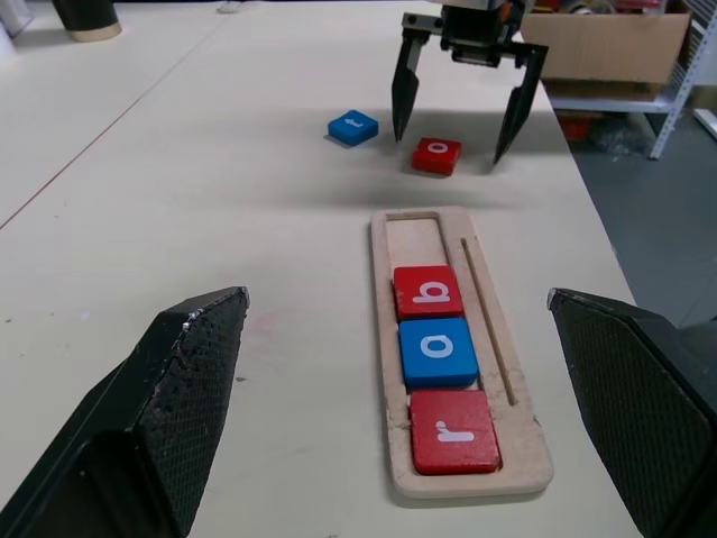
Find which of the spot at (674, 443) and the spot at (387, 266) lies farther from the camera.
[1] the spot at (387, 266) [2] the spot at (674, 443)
[1]
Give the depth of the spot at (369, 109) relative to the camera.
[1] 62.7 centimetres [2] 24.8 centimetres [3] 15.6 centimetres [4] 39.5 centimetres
[4]
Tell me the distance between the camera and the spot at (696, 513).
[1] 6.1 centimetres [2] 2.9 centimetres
[1]
